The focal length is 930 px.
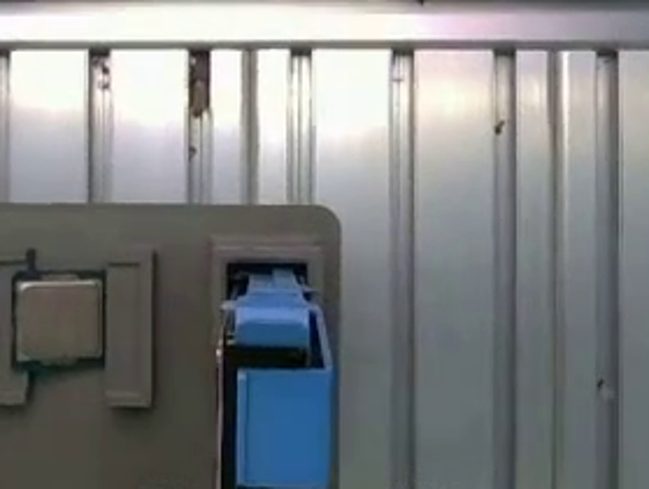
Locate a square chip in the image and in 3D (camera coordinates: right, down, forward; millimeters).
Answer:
(59,322), at (-100, 29, 342)

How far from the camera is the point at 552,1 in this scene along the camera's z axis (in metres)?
0.368

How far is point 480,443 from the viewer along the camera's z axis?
374mm

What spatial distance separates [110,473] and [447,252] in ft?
0.514

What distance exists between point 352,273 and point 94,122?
119 millimetres

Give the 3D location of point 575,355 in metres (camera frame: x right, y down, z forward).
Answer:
(0.097, 0.043, 0.375)

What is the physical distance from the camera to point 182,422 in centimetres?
35.6

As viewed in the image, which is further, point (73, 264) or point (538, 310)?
point (538, 310)

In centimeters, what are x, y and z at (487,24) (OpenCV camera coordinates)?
(6.4, -8.7, 36.6)

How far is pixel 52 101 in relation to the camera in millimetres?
355

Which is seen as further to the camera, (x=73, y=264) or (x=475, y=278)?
(x=475, y=278)

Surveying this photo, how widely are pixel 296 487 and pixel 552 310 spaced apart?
0.644 ft

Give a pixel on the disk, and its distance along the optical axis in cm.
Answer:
(277, 394), 20.5 cm

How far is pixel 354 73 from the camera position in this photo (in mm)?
364

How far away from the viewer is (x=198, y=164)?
0.364 metres

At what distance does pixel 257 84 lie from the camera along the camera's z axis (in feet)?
1.188

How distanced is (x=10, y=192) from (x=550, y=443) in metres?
0.234

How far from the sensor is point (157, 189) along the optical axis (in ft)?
1.179
